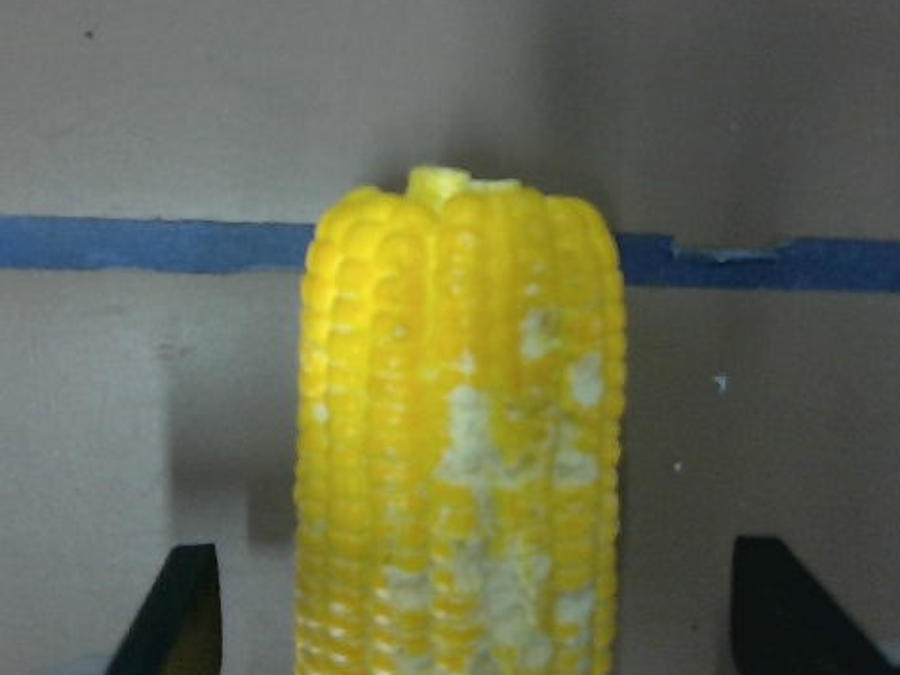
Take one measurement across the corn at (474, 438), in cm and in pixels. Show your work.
Actual size ≈ 4.9 cm
Opposite edges: (299, 432), (619, 444)
Size in the image = √((619 − 299)² + (444 − 432)²) = 320 px
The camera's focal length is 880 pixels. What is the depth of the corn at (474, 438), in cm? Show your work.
Distance = focal length × actual size ÷ size in the image = 880 × 4.9 ÷ 320 = 13.5 cm
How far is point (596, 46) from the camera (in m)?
0.165
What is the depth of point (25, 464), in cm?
16.9
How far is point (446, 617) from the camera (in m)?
0.125
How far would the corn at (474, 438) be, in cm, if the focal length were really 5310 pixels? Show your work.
Distance = focal length × actual size ÷ size in the image = 5310 × 4.9 ÷ 320 = 81.3 cm
